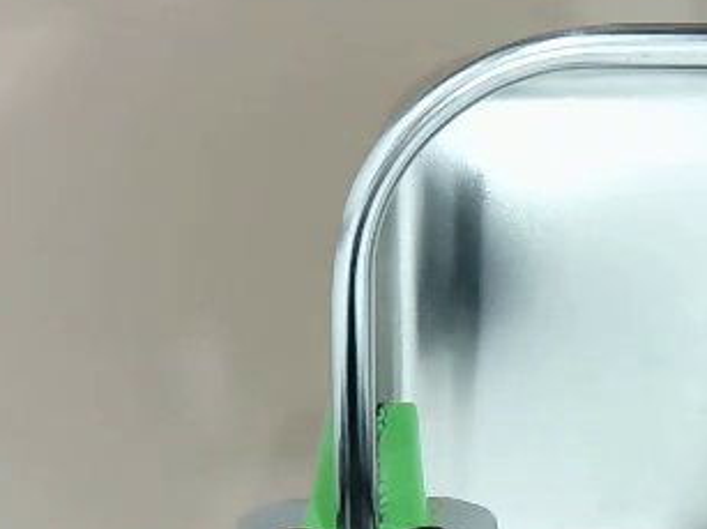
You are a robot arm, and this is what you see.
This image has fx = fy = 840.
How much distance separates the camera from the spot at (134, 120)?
about 29.4cm
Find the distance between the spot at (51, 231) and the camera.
about 30.6cm
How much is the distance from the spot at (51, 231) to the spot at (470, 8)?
about 17.7cm
